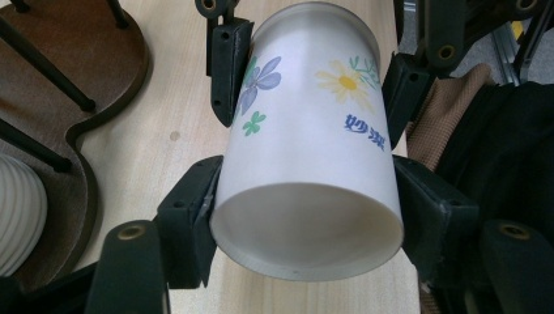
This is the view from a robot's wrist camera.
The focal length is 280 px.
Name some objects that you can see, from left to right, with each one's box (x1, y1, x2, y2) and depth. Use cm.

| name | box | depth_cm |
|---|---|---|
| white plate | [0, 156, 47, 276] | 13.0 |
| brown wooden rack | [0, 0, 149, 290] | 18.2 |

